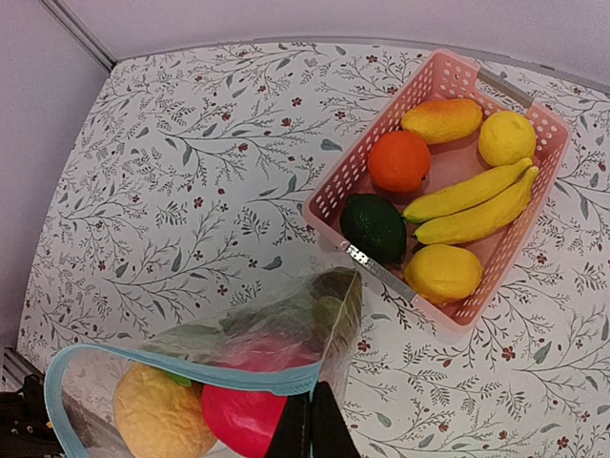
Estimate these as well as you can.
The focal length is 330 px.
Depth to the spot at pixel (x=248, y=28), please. roughly 53 cm
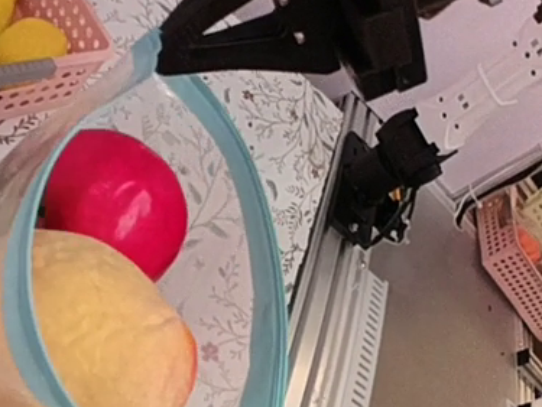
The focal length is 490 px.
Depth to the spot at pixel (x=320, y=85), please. roughly 82 cm
